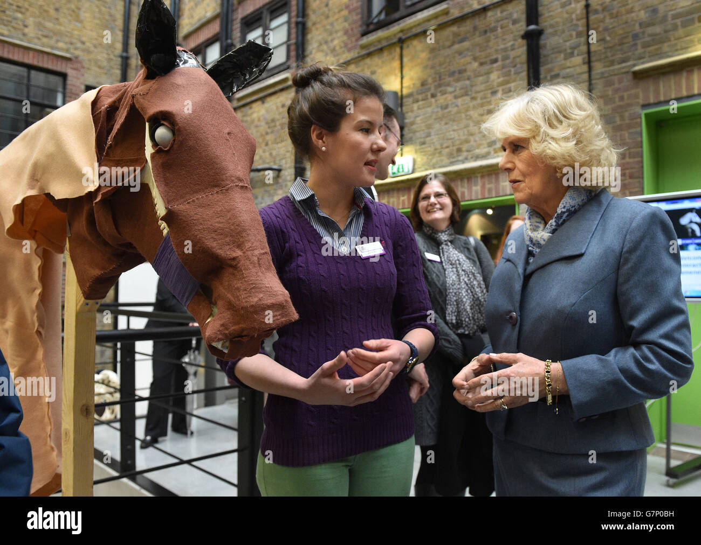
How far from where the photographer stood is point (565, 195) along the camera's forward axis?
56.2 inches

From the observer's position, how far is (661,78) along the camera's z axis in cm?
442

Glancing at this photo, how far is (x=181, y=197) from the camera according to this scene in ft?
2.54

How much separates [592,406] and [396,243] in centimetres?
68

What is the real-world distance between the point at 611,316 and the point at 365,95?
89 cm

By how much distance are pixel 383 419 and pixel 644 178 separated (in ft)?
13.9

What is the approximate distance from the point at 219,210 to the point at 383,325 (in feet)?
2.36

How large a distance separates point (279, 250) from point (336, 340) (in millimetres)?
276

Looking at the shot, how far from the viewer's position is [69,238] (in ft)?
3.42

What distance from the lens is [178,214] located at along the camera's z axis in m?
0.77

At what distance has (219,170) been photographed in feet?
2.55

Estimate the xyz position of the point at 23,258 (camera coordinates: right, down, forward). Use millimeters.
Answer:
(-721, -32, 1084)

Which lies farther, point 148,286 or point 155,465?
point 148,286

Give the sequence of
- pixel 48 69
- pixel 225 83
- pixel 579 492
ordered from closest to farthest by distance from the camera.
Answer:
pixel 225 83 < pixel 579 492 < pixel 48 69

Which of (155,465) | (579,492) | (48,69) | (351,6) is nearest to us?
(579,492)

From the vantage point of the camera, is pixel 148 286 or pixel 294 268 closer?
pixel 294 268

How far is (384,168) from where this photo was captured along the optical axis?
2070 millimetres

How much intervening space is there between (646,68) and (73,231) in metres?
5.05

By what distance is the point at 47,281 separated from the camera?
3.84 ft

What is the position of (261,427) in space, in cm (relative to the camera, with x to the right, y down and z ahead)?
(-46, 81, 256)

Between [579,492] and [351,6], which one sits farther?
[351,6]

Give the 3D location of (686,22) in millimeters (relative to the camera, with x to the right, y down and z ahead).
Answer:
(2920, -2176, 4266)

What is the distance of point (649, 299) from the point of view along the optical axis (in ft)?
3.99
